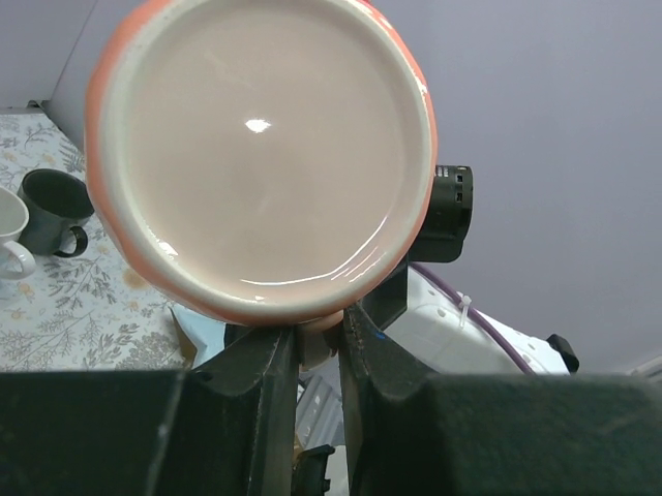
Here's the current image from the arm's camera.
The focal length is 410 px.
1. Where in the image can you see the dark mug?
[51, 208]
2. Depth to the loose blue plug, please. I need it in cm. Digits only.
not in this picture
3. The surface at [131, 313] is how far from the surface at [563, 126], in cm? Digits only.
67.9
4. What's the range from the camera to the surface at [576, 66], in cm? Digits only.
53.2
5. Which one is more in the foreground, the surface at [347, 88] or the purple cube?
no purple cube visible
